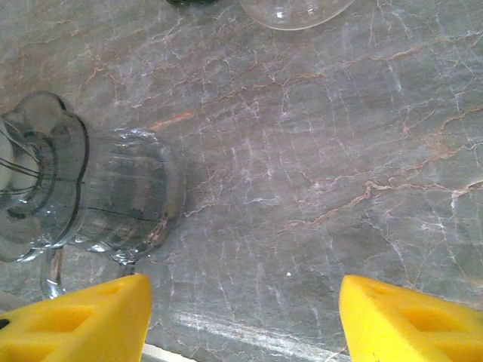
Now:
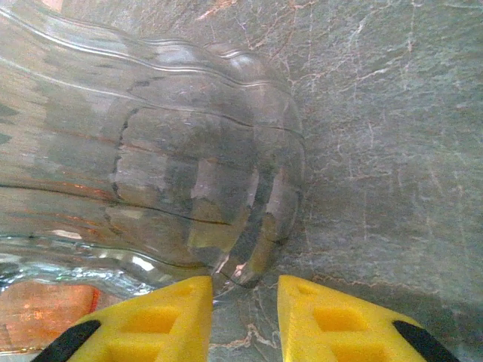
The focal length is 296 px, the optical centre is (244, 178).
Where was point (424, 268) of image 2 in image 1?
[142, 23]
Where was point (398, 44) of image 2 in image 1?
out of view
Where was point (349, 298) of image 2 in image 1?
on the gripper
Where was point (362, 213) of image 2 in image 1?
[128, 17]
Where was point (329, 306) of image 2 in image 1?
on the gripper
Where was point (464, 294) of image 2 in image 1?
[149, 25]
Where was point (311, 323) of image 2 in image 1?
on the gripper
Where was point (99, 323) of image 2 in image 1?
on the gripper
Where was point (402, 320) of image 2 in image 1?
on the gripper
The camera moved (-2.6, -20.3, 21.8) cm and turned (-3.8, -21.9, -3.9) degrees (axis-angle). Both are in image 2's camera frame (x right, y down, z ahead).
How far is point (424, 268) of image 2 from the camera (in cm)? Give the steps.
Match in image 1: (142, 23)
Lens distortion: small
With the camera's turn undone = (142, 23) rotated by (3.8, 21.9, 3.9) degrees = (269, 3)
Parallax in y = 3 − 268 = -265 px
Pixels from centre = 3 − 178 = -175 px
Depth = (focal length × move down − pixels from centre × move ahead) / parallax = (296 × (-20.3) − (-175) × 21.8) / (-265) = (-6008.8 − (-3815)) / (-265) = -2193.8 / (-265) = 8.3 cm
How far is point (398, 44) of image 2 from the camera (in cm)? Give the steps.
Match in image 1: out of view, so can't triangulate
Depth ≈ 9.3 cm
